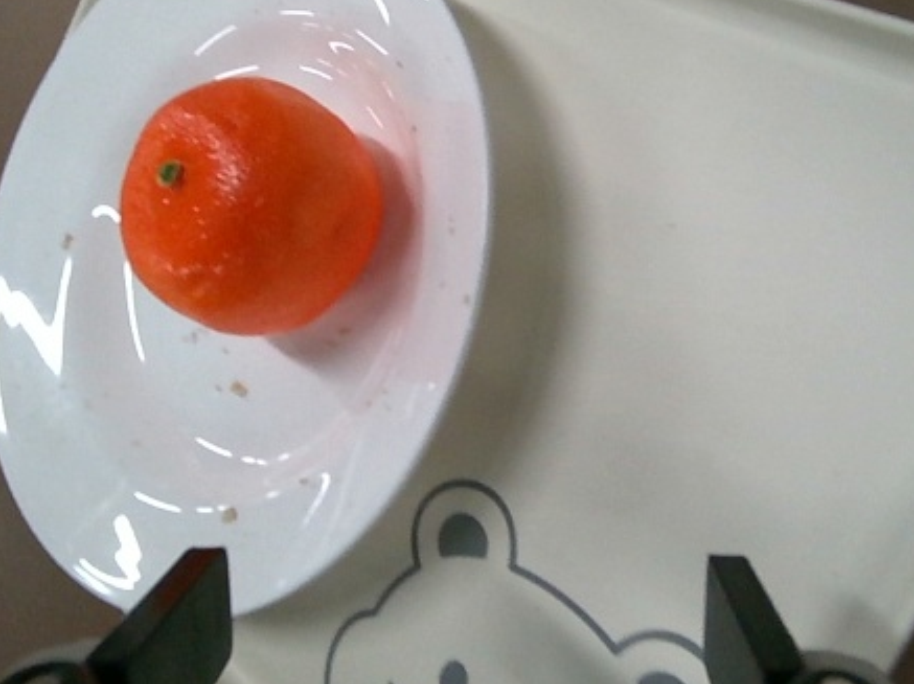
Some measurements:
If I wanted my jaws lined up with the orange, how far would I slide sideways in cm? Round it. left by 6
Gripper vs the orange in the camera picture: move up or move down to point straight at it? up
Measure the gap from the fingertips to the plate located at [153, 436]. (in cm) Round it. Just the number. 17
How much distance separates the camera from the orange in cm? Round it. Just the number. 21
